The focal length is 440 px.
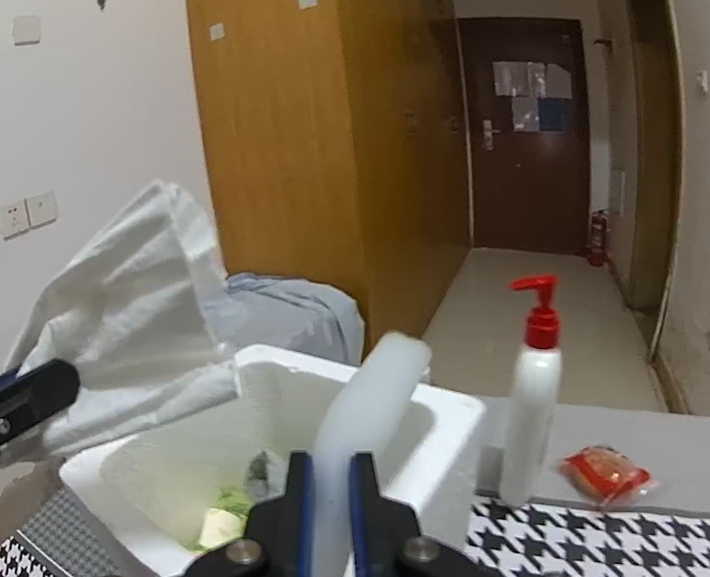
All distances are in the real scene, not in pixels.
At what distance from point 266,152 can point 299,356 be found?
4.238 ft

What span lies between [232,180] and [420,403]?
57.87 inches

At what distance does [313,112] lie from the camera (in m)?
1.338

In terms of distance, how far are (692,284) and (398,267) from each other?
126.5 cm

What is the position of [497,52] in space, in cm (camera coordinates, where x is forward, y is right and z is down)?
(318.0, 119.5, -200.0)

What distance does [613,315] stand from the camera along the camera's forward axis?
7.818 ft

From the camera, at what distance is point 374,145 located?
1.511 metres

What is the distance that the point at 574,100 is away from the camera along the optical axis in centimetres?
307.5

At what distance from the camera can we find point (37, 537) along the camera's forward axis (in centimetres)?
30.7

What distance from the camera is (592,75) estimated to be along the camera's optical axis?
2.931m

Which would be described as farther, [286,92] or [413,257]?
[413,257]

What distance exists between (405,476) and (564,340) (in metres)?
2.261

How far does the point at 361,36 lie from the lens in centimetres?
136.2

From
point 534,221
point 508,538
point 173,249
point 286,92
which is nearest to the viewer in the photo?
point 173,249

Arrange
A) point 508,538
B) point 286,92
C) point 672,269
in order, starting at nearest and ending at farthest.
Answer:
point 508,538
point 286,92
point 672,269

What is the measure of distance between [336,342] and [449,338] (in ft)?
3.414

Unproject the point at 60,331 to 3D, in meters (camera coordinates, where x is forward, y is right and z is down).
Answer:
(0.139, -0.110, 0.012)

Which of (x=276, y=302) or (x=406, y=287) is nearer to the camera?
(x=276, y=302)

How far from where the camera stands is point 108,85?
43.21 inches

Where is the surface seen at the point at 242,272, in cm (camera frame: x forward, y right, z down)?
(167.3, -43.4, -6.7)

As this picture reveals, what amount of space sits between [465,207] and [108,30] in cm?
297.8

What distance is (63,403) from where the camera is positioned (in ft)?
0.437

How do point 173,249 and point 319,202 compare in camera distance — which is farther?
point 319,202
